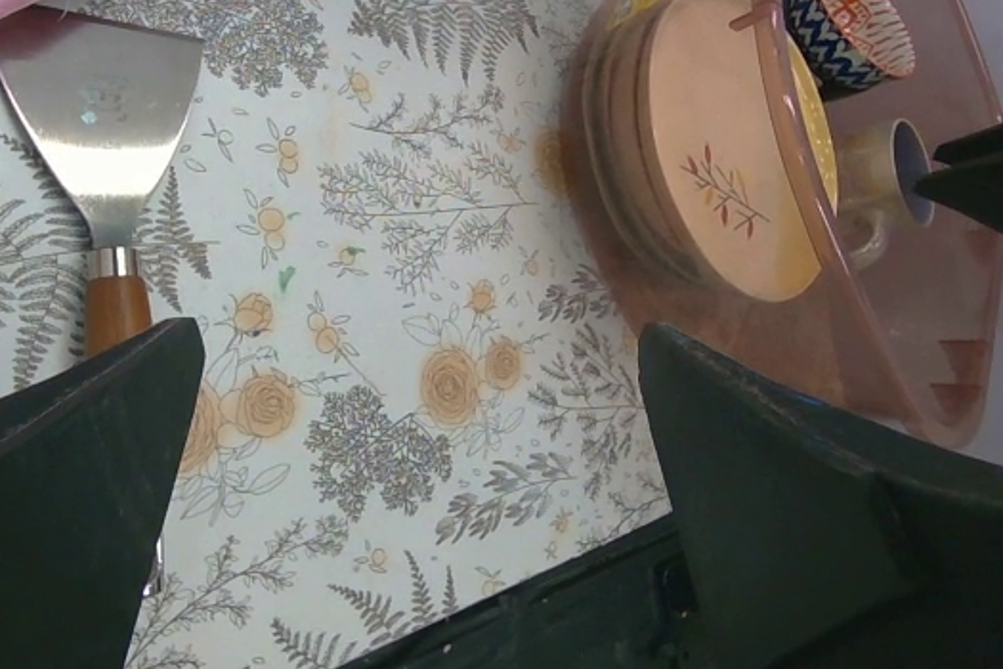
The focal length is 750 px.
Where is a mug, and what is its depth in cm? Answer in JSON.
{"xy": [883, 161], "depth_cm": 54.6}
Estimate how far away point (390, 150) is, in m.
0.392
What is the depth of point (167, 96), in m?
0.314
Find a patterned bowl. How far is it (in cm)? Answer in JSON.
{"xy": [845, 23], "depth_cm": 54.0}
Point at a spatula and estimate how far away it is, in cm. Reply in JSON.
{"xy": [98, 88], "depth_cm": 29.6}
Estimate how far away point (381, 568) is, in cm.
34.2
